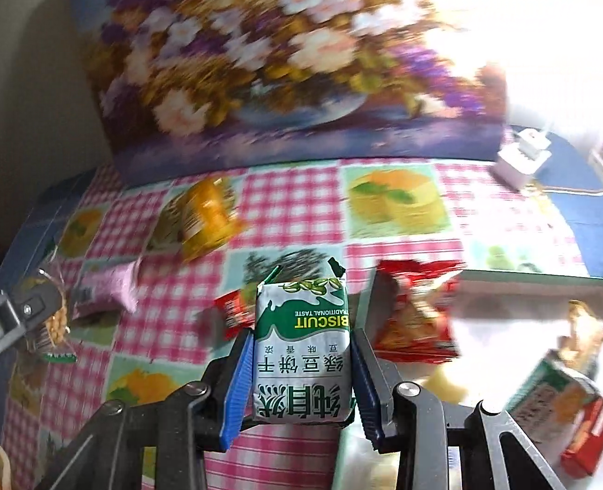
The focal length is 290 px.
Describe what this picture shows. A pair of gripper fingers holds a green and white biscuit pack upside down, with other snack packets lying around and in a box, and a flower painting behind.
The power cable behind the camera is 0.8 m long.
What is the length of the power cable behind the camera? 0.8 m
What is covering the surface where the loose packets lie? A pink and white checked tablecloth
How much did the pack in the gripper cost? The photo doesn't show what it cost, so I can't tell.
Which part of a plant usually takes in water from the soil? The roots
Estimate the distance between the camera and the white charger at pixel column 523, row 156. 0.279 m, roughly.
